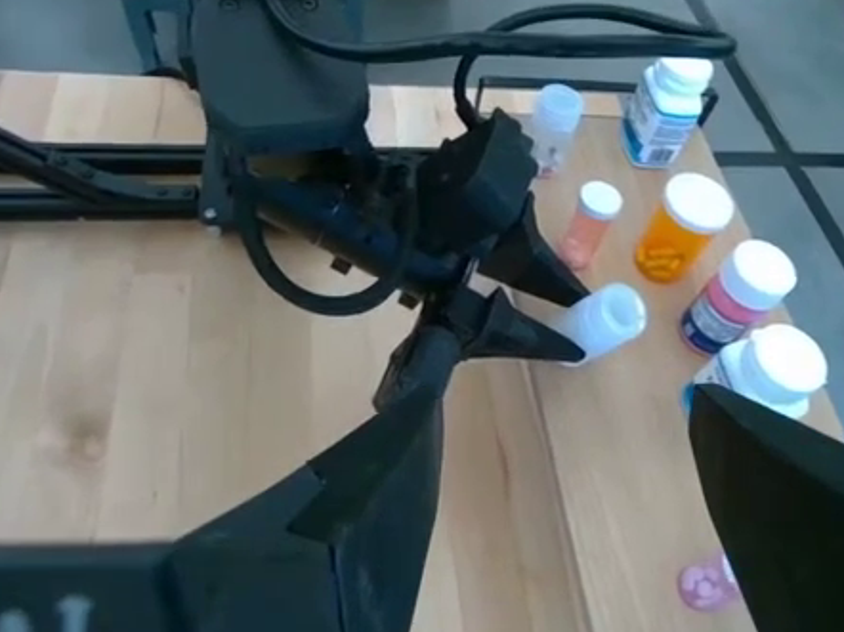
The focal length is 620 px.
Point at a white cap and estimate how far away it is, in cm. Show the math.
Location: (697, 201)
Edge pixels: (672, 177), (723, 228)
Apparent size = sqrt((723 - 672)**2 + (228 - 177)**2) = 72 px
Real size ~ 4.5 cm
Distance from the camera = focal length * real size / apparent size = 620 * 4.5 / 72 = 38.8 cm
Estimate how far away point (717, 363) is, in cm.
33.8
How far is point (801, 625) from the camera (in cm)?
7.3
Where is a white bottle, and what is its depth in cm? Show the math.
Location: (665, 104)
Edge pixels: (634, 94), (694, 124)
Apparent size = sqrt((694 - 634)**2 + (124 - 94)**2) = 67 px
Real size ~ 4.9 cm
Distance from the camera = focal length * real size / apparent size = 620 * 4.9 / 67 = 45.3 cm
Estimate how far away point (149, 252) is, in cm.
53.2
